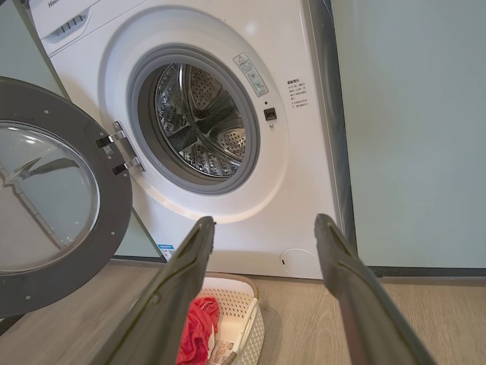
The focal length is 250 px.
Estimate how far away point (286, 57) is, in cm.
41.0
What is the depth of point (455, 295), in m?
0.572
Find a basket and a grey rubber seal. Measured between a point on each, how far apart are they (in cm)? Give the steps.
Basket: at (230, 288), depth ≈ 61.0 cm
Grey rubber seal: at (198, 183), depth ≈ 64.9 cm
Offset across the image ≈ 27.3 cm
Depth offset = 64.9 - 61.0 = 3.9 cm
Distance = sqrt(offset across the image^2 + depth offset^2) = sqrt(27.3^2 + 3.9^2) = 27.6 cm
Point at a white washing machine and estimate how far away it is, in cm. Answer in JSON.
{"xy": [256, 122], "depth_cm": 50.9}
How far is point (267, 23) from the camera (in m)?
0.393
